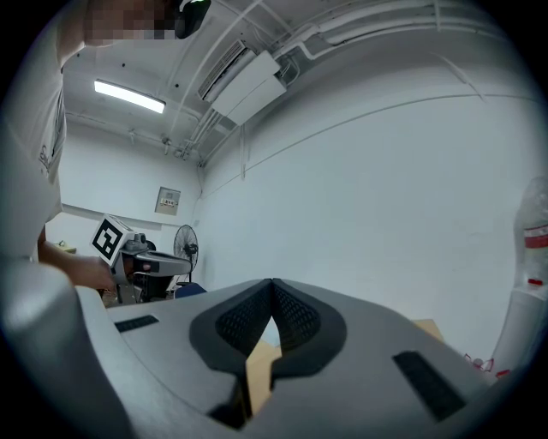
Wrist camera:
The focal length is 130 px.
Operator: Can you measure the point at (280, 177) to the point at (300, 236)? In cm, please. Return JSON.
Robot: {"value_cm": 58.4}
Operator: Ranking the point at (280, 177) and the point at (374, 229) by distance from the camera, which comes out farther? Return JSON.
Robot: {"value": "point at (280, 177)"}
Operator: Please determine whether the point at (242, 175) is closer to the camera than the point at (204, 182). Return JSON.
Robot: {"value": true}
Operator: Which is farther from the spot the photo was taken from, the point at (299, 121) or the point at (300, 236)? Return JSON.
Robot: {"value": "point at (299, 121)"}
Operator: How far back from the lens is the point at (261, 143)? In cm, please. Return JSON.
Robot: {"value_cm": 150.4}
